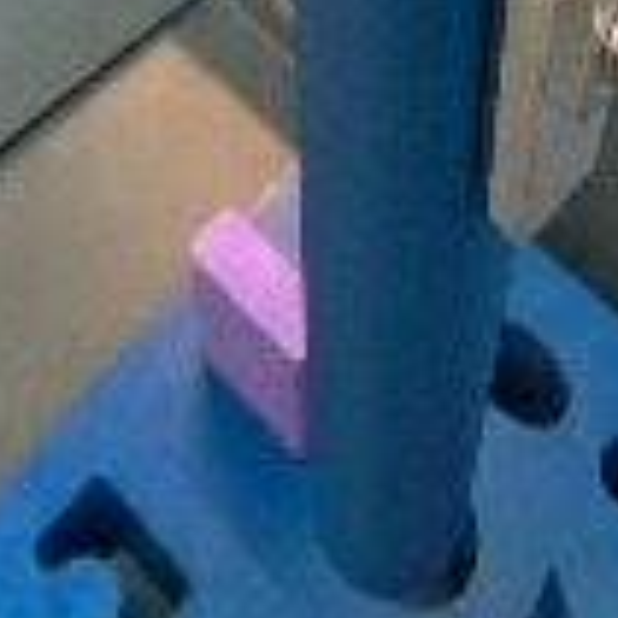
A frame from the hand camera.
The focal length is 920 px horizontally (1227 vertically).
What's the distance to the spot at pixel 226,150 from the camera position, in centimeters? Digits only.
47.4
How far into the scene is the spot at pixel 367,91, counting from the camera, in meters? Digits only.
0.125
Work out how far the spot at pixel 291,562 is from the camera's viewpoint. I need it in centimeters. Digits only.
32.8
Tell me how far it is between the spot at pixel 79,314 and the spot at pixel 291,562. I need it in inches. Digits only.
6.2
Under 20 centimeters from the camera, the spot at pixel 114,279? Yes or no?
no
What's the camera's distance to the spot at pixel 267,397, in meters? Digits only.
0.333
